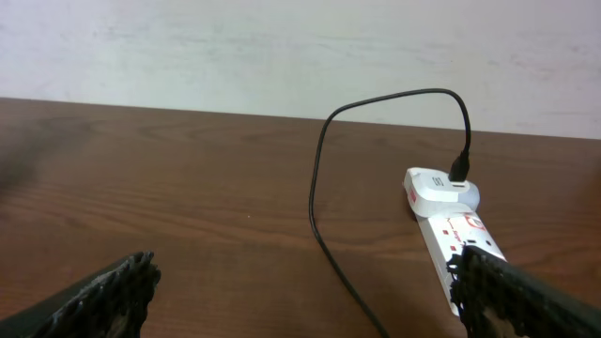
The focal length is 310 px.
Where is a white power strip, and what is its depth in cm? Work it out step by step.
Pixel: (443, 200)
Edges: (426, 244), (482, 222)
Size in the image = sqrt((482 - 426)**2 + (244 - 222)**2) = 60 px
Physical size ~ 6.1 cm
Depth = focal length * physical size / size in the image = 310 * 6.1 / 60 = 31.5 cm
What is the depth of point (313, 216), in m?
0.361
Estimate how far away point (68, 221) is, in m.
0.346
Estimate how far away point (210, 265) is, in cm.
29.7
